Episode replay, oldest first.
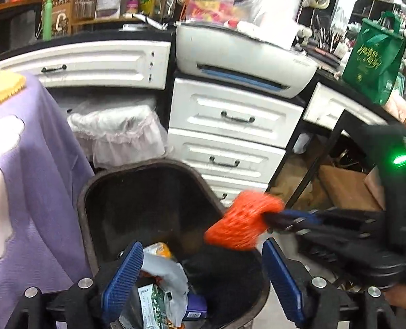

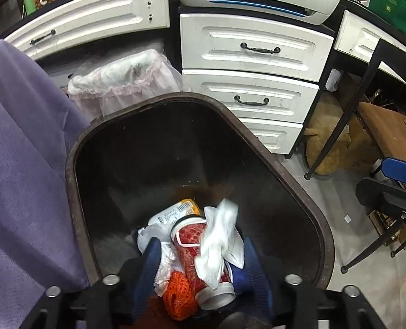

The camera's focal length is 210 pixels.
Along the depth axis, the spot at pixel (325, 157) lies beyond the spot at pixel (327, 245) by 589mm.
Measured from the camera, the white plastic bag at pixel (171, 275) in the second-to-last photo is 394mm away.
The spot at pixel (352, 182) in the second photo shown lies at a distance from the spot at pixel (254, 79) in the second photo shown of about 727mm.
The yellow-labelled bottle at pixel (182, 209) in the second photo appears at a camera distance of 435mm.
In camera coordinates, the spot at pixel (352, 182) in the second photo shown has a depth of 833mm.
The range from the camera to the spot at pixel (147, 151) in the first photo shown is 689mm.
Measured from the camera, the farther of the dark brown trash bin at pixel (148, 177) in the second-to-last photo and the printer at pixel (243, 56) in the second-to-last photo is the printer.
